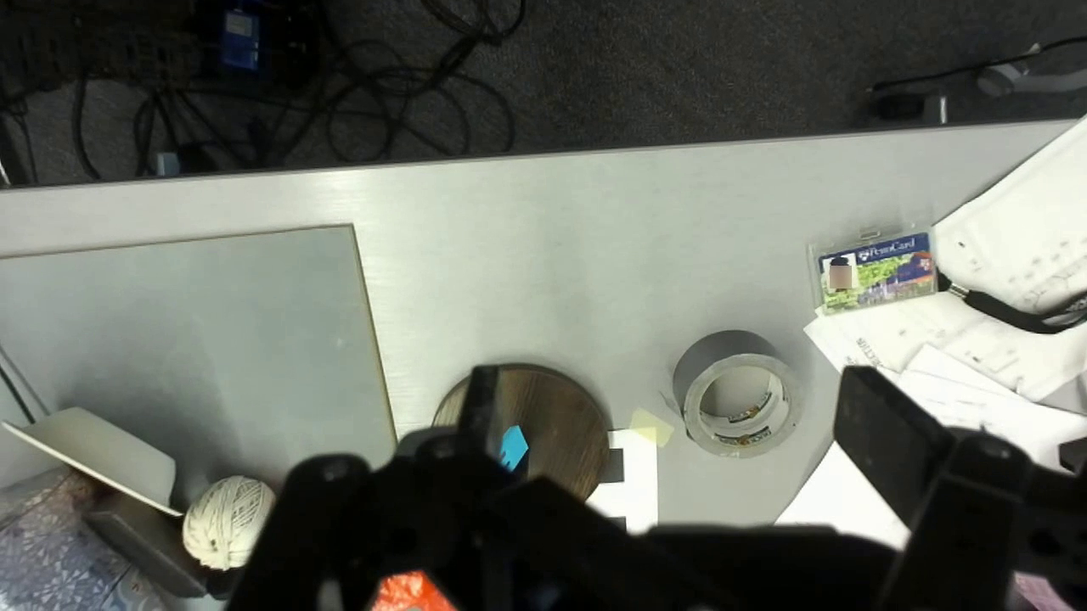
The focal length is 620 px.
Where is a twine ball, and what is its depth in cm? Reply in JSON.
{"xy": [228, 512], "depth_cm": 54.8}
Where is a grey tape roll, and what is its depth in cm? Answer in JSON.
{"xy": [734, 383], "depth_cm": 56.6}
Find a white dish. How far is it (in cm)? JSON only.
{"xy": [73, 434], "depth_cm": 48.7}
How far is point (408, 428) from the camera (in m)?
0.586
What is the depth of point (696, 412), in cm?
52.5
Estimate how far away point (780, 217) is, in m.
0.513
